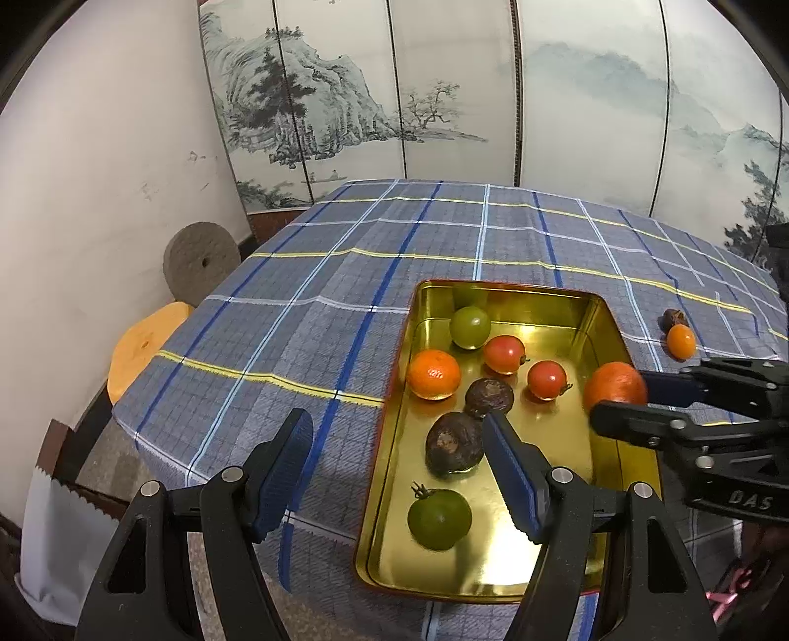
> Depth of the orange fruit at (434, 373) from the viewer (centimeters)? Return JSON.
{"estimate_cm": 21.3}
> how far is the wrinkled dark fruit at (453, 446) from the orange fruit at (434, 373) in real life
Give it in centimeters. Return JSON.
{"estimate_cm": 5.5}
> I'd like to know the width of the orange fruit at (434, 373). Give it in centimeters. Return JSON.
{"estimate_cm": 4.0}
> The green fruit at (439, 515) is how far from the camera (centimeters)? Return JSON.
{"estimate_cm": 14.1}
